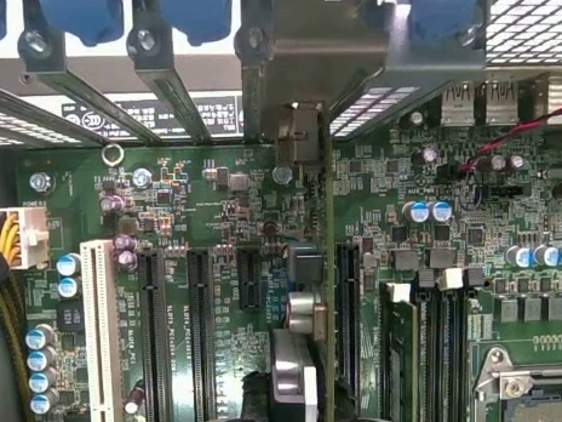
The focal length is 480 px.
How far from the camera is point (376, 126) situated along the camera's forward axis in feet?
0.555

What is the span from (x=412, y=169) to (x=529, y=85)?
0.053 metres

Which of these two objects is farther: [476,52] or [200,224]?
[200,224]

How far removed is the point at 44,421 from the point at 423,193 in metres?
0.186

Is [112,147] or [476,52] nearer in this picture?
[476,52]

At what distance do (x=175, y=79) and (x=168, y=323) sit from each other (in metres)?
0.124

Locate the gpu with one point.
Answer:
[308,344]

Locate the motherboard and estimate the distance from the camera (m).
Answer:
(196, 272), 0.195 m

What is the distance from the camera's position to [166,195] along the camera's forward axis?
0.195 meters

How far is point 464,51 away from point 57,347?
0.183 metres

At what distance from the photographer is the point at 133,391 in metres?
0.192

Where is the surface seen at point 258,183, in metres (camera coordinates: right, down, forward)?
(-0.009, -0.011, 0.199)

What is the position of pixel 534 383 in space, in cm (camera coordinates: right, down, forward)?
(11.1, 7.6, 20.6)

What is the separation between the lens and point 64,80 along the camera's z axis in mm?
97

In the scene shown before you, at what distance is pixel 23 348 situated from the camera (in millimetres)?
189

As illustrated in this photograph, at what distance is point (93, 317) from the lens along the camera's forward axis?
0.183 m

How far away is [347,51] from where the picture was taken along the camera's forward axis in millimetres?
93

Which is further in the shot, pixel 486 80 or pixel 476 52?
pixel 486 80

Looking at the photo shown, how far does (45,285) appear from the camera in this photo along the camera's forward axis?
0.191 metres
